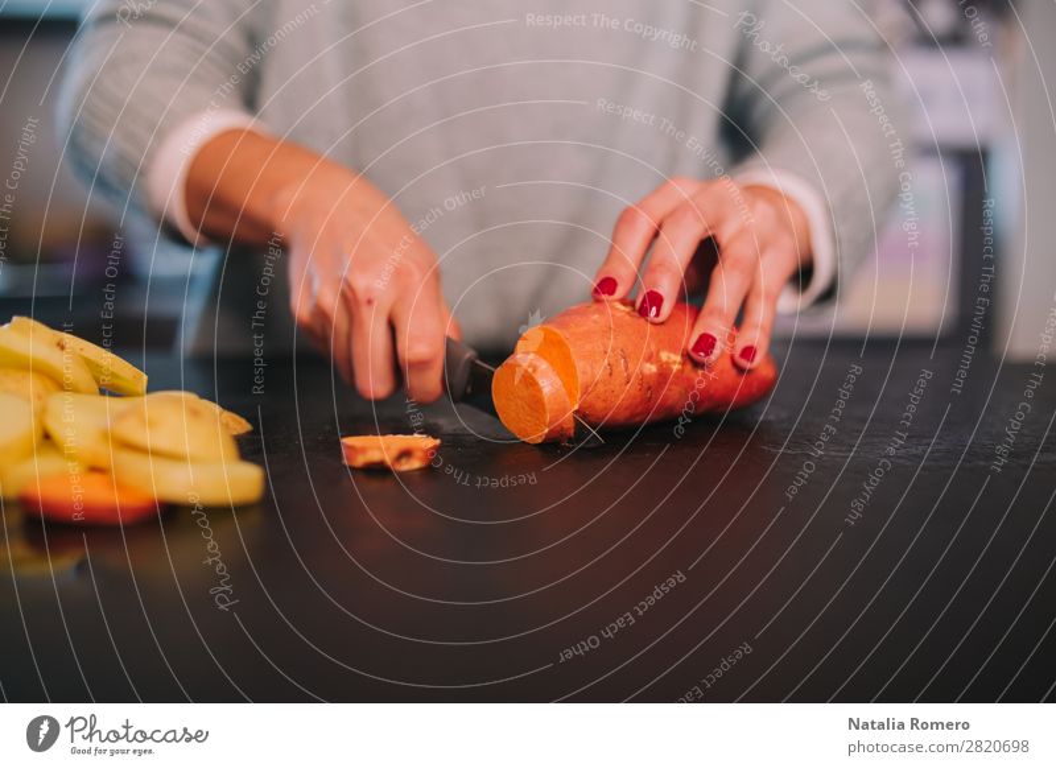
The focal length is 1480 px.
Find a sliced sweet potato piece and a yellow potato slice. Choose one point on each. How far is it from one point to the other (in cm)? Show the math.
Sliced sweet potato piece: at (86, 499), depth ≈ 69.1 cm
Yellow potato slice: at (190, 479), depth ≈ 70.2 cm
Offset in the image plane ≈ 4.7 cm
Depth offset = 70.2 - 69.1 = 1.1 cm
Straight-line distance = sqrt(offset in the image plane^2 + depth offset^2) = sqrt(4.7^2 + 1.1^2) = 4.8 cm
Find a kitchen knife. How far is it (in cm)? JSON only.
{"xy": [478, 387], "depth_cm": 87.6}
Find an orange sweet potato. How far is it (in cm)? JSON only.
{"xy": [615, 374], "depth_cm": 80.6}
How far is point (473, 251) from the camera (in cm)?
116.1
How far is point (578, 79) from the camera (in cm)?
113.2
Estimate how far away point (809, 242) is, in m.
0.96
